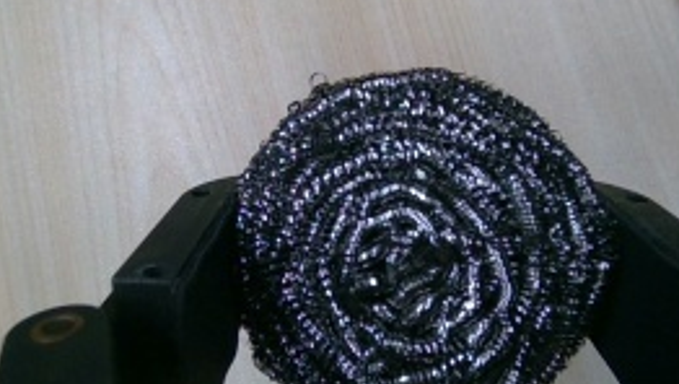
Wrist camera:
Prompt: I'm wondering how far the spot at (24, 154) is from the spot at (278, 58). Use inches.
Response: 3.1 in

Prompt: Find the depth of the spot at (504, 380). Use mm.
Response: 69 mm

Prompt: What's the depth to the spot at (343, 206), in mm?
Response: 69 mm

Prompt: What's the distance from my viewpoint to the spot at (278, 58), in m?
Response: 0.160 m

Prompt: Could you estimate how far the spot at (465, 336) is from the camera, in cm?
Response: 6.7 cm

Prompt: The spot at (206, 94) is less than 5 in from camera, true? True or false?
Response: False

